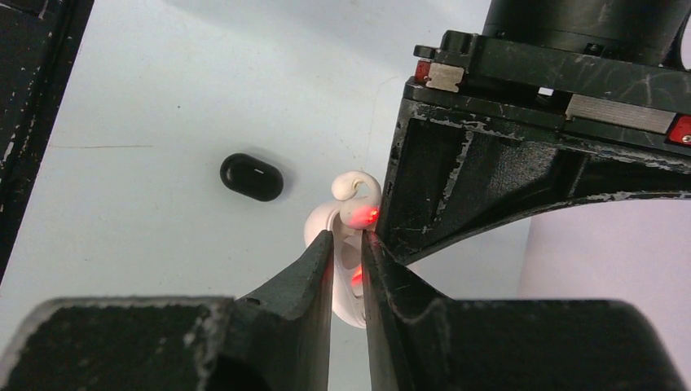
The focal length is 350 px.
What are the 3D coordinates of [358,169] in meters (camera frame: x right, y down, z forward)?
(0.014, -0.036, 0.450)

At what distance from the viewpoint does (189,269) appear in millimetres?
348

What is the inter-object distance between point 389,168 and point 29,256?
32.2 centimetres

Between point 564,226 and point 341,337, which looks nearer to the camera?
point 341,337

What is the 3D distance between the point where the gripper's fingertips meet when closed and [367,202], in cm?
1.8

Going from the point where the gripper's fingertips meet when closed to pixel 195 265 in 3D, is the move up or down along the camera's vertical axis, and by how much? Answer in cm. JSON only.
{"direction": "down", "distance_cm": 5.2}

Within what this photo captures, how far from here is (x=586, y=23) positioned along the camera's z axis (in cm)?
9.7

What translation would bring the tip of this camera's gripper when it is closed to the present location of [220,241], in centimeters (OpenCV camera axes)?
(-13.2, 2.9, 21.4)

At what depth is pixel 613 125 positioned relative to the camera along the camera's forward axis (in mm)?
103

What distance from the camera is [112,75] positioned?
0.308 metres

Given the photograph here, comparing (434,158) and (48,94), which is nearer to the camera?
(434,158)

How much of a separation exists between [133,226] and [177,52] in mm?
170

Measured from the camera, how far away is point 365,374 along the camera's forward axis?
469 millimetres

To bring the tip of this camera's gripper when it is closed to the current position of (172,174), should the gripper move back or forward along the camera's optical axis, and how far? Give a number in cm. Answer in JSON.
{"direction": "forward", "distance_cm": 18.7}

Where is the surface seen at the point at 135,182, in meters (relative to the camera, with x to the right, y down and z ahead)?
(-0.196, -0.014, 0.321)

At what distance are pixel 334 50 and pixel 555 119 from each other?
0.364 meters

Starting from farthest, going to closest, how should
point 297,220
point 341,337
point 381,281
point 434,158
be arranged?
point 341,337 > point 297,220 > point 434,158 > point 381,281

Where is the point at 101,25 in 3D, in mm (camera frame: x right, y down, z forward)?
(-215, -149, 301)

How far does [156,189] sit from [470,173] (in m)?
0.304

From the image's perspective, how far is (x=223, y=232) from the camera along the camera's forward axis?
0.365 meters

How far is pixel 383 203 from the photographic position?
0.464ft

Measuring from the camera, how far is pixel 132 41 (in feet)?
1.029

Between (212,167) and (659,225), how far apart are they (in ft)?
2.040

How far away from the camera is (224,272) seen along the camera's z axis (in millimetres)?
366

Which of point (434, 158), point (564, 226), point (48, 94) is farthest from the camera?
point (564, 226)

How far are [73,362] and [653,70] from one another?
0.415 feet

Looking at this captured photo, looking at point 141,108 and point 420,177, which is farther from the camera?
point 141,108
